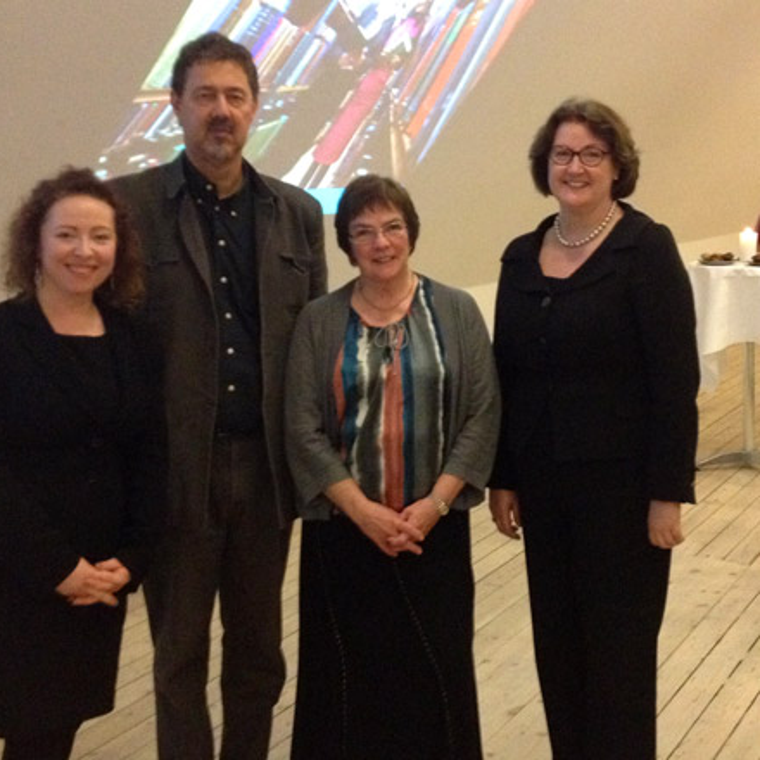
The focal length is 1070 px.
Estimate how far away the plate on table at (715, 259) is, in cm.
453.1
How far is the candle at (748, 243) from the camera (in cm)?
454.7
